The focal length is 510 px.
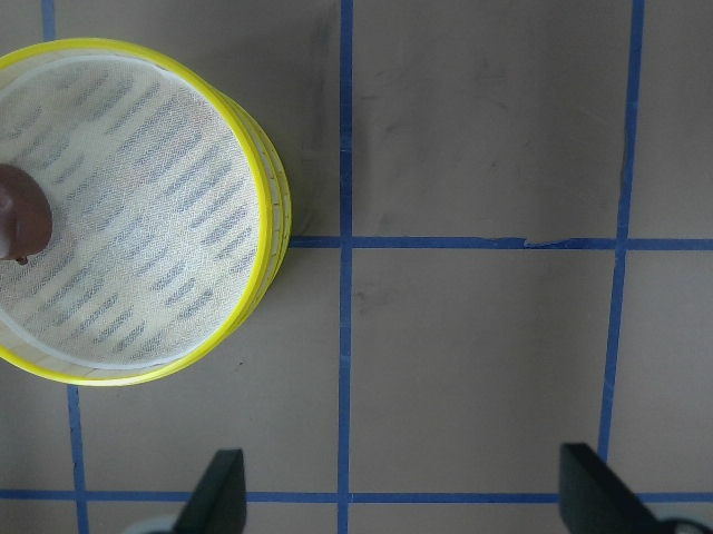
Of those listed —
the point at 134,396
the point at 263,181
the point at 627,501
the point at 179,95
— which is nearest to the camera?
the point at 627,501

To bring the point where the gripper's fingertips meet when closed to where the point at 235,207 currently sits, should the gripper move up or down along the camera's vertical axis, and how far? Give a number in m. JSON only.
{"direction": "up", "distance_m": 0.098}

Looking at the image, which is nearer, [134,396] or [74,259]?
[74,259]

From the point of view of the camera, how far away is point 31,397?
461mm

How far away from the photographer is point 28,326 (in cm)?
35.8

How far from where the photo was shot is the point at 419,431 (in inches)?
18.42

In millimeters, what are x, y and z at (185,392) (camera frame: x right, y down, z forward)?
(-159, 115, 461)

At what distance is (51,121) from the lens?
0.340 m

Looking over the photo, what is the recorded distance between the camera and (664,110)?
42.7cm

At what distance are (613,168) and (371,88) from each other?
0.703 feet

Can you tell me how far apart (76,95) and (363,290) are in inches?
10.13

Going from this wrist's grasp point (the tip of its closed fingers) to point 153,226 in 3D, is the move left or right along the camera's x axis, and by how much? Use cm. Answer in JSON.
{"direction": "left", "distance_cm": 15.4}

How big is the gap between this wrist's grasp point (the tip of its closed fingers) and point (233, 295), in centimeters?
22.6

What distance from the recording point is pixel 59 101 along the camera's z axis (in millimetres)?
338

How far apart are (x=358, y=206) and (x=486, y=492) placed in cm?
29.0

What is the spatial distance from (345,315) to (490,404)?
0.154 metres

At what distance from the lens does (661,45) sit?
41.9 centimetres

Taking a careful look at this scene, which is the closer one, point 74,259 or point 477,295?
point 74,259

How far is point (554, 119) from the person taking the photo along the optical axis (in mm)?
428

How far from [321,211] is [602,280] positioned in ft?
0.824

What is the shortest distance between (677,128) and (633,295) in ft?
0.477

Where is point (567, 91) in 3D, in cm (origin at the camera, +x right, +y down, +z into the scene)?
(16.9, -14.2, 42.4)

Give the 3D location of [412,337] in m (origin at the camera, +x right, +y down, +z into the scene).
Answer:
(0.044, 0.066, 0.455)

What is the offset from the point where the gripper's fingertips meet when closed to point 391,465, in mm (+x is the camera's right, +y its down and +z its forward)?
(15, 126, 313)

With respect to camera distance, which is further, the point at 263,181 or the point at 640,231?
the point at 640,231

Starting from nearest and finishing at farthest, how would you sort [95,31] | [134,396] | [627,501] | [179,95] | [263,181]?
[627,501], [263,181], [179,95], [95,31], [134,396]

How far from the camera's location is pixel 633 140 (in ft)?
1.413
